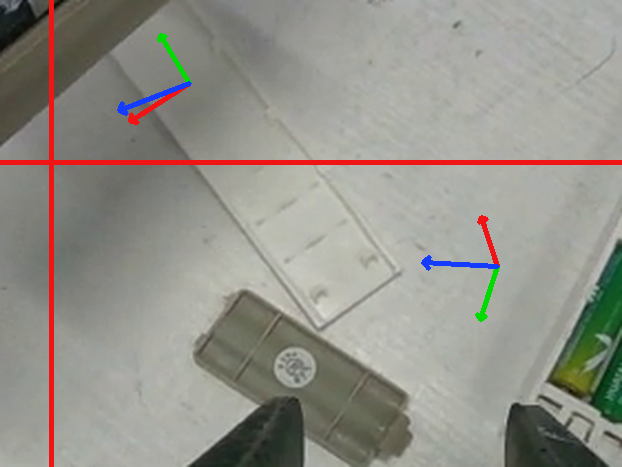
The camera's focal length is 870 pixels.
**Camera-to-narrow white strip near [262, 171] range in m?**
0.255

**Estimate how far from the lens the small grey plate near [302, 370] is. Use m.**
0.234

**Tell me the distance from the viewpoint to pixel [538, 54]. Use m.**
0.267

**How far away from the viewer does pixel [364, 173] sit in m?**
0.255

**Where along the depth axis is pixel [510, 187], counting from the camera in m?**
0.252

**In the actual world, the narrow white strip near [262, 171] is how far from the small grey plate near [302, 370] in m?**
0.059

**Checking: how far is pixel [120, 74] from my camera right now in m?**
0.267

